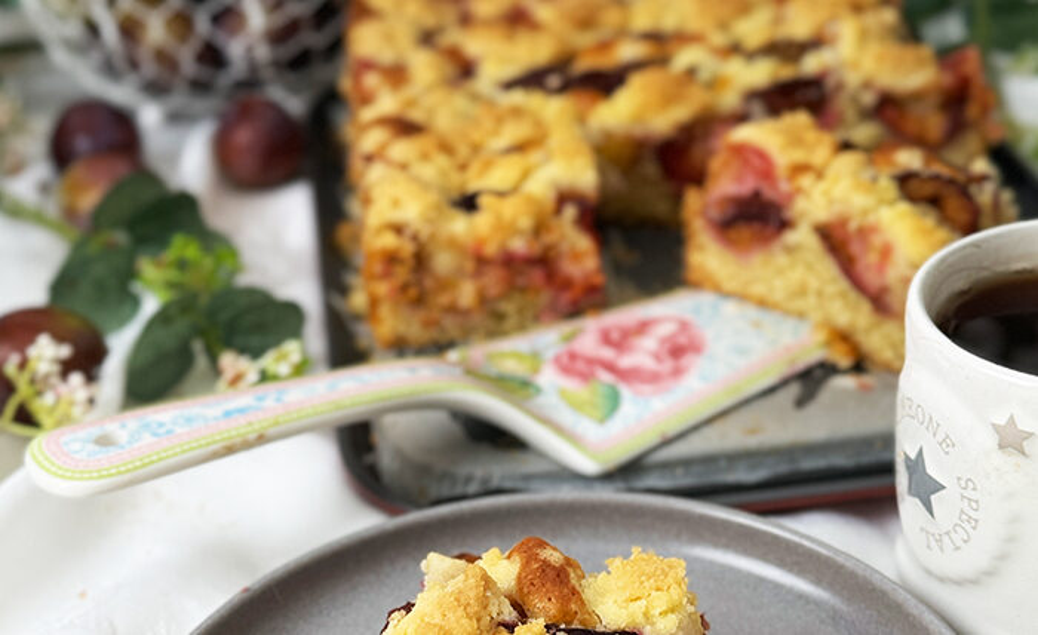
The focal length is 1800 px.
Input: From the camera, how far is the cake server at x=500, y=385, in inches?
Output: About 21.7 inches.
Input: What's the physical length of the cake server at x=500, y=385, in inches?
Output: About 9.4 inches.
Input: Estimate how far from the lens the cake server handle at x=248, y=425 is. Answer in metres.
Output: About 0.480 metres.
